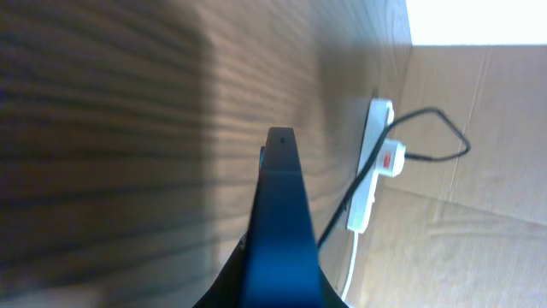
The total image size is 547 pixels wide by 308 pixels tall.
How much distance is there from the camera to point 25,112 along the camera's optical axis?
6.5 centimetres

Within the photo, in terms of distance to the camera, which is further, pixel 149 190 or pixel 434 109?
pixel 434 109

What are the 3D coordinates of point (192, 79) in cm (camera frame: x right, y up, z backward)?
(-3.3, 2.9, -10.8)

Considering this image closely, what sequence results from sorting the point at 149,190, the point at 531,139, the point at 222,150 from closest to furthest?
the point at 149,190 < the point at 222,150 < the point at 531,139

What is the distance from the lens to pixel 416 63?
767 millimetres

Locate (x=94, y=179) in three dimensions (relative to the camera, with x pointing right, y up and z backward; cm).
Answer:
(-5.4, -0.8, -8.3)

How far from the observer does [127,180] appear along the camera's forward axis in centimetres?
9.2

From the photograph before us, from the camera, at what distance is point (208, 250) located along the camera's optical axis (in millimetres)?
140

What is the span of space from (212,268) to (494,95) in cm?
80.7

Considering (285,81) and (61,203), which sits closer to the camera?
(61,203)

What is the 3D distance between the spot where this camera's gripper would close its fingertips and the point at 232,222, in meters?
0.063

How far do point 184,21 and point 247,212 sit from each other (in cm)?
10.7

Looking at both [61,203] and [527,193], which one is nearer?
[61,203]

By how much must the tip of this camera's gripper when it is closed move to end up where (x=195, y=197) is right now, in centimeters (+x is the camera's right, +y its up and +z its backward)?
(-3.5, 1.5, -2.8)

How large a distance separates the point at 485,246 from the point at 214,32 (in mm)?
852

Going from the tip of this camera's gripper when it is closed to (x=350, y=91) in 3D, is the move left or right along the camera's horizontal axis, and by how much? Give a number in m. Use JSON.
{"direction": "right", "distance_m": 0.085}

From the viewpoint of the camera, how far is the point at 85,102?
7.6 cm

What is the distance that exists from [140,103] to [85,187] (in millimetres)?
30

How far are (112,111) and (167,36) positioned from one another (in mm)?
32

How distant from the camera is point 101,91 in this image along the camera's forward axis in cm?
7.9

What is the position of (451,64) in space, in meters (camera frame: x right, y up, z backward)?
(0.462, 0.235, -0.723)

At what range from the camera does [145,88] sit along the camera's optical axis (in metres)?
0.091

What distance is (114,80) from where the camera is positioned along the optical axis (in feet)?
0.270

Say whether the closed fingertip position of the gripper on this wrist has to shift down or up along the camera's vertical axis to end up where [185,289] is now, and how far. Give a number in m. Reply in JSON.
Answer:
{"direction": "down", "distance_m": 0.030}

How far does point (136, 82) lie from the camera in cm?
8.8

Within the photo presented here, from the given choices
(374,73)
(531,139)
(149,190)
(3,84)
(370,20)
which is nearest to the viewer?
(3,84)

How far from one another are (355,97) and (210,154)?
9.82 inches
